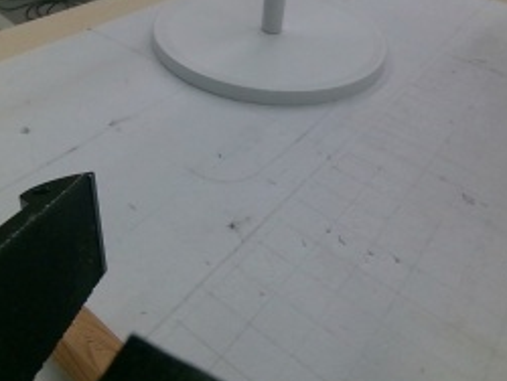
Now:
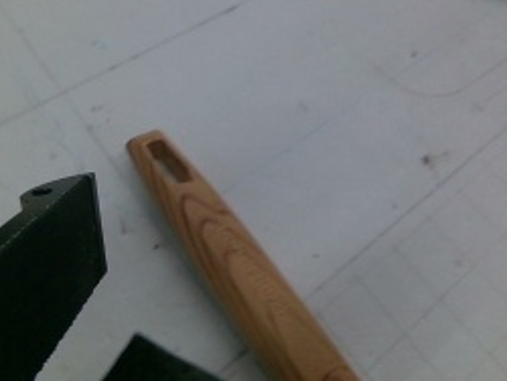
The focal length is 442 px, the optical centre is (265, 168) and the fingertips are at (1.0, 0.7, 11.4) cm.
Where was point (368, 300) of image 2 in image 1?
[188, 337]
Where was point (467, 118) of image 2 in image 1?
[263, 191]
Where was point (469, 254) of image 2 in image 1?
[270, 285]
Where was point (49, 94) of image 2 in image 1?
out of view
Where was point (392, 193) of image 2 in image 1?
[205, 254]
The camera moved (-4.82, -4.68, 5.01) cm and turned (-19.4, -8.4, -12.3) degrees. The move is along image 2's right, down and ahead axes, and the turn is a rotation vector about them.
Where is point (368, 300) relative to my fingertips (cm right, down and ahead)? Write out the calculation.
Match in image 1: (188, 337)
Lens distortion: small
Without the rotation = (188, 337) rotated by (19.4, 8.4, 12.3) degrees = (240, 167)
Disparity in y = 167 - 300 = -133 px
Pixels from centre = 167 - 168 = -1 px
Depth = (focal length · move down - pixels from centre · move ahead) / disparity = (442 · (-4.68) - (-1) · 5.01) / (-133) = (-2068.56 - (-5.01)) / (-133) = -2063.55 / (-133) = 15.5 cm
Right of the camera = (x - centre x) · depth / focal length = (368 - 265) · 15.5 / 442 = 3.6 cm
Down from the camera = (y - centre y) · depth / focal length = (300 - 168) · 15.5 / 442 = 4.6 cm
From the fingertips = (right, down, depth) - fingertips = (3.6, 4.6, 15.5) - (1.0, 0.7, 11.4) = (2.6, 3.9, 4.1) cm
Is that point where the fingertips would close? no
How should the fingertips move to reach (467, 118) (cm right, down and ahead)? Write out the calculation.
Match in image 1: (263, 191)
Lens distortion: small
Without the rotation = (263, 191) rotated by (19.4, 8.4, 12.3) degrees = (341, 44)
Disparity in x = 341 - 467 = -126 px
Pixels from centre = 341 - 265 = 76 px
Depth = (focal length · move right - pixels from centre · move ahead) / disparity = (442 · (-4.82) - 76 · 5.01) / (-126) = (-2130.44 - 380.76) / (-126) = -2511.2 / (-126) = 19.9 cm
Right of the camera = (x - centre x) · depth / focal length = (467 - 265) · 19.9 / 442 = 9.1 cm
Down from the camera = (y - centre y) · depth / focal length = (118 - 168) · 19.9 / 442 = -2.3 cm
From the fingertips = (right, down, depth) - fingertips = (9.1, -2.3, 19.9) - (1.0, 0.7, 11.4) = (8.1, -3.0, 8.5) cm
Is that point where the fingertips would close? no
